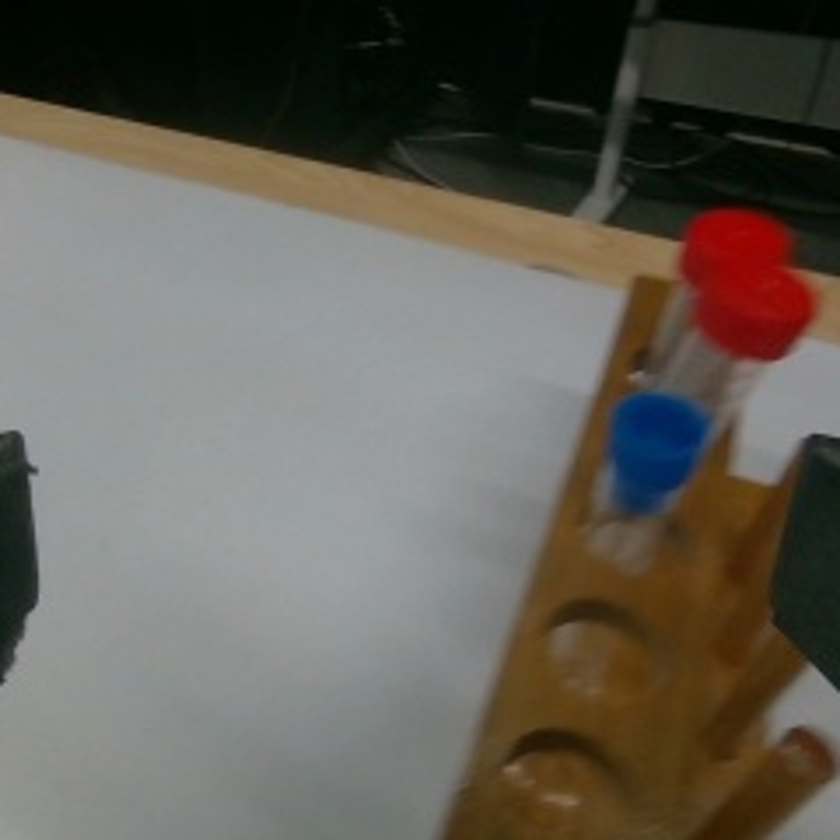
Report the depth value at the red cap at (754, 302).
A) 14.3cm B) 8.7cm
A
Next, the distance between the red cap at (754, 302) and the blue cap at (656, 435).
A) 1.8cm B) 3.4cm
B
width check, the red cap at (754, 302) vs 3.8cm: is it wider
A) No B) Yes
A
